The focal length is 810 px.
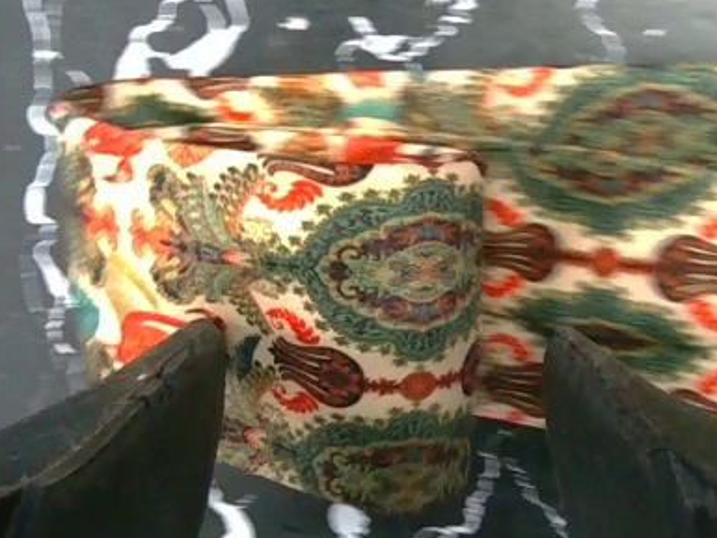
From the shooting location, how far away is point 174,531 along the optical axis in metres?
0.121

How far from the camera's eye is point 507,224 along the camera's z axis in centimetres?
15.4

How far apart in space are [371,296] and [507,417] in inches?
2.38

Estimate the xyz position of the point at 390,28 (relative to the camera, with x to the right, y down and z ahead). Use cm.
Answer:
(0.7, -5.0, 16.6)

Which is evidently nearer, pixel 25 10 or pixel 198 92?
pixel 198 92

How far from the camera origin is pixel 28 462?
3.34 inches

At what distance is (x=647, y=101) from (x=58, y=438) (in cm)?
11.4

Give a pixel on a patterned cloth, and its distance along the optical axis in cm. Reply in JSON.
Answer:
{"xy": [362, 287], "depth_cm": 12.8}

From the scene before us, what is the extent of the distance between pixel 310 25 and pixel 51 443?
0.364 ft

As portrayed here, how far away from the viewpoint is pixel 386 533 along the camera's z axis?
19.8 centimetres

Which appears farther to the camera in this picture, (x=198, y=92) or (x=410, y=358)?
(x=198, y=92)

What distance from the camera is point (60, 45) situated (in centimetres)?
19.5

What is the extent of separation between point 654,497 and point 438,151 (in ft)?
0.207

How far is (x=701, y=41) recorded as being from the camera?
0.480 feet

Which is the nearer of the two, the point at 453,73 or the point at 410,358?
the point at 410,358

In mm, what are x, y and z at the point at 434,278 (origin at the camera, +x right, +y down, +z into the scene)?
(12, 1, 129)

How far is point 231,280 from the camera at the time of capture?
135mm

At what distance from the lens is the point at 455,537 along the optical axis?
0.628 ft
